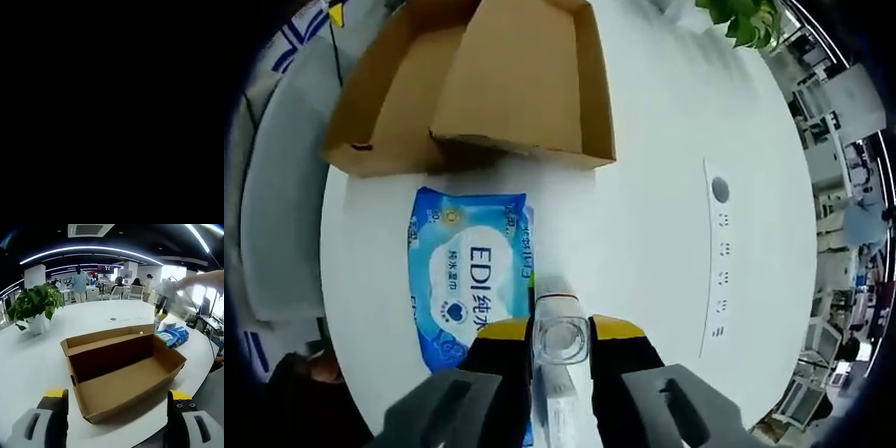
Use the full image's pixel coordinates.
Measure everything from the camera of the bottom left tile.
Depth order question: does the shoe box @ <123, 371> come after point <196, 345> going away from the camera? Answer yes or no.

no

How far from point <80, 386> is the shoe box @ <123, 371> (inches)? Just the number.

5.5

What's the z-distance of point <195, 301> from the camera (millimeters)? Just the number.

2848

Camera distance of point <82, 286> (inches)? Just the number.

94.2

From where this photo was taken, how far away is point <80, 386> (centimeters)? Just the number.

24.0

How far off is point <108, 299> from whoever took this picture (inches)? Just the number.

100.4

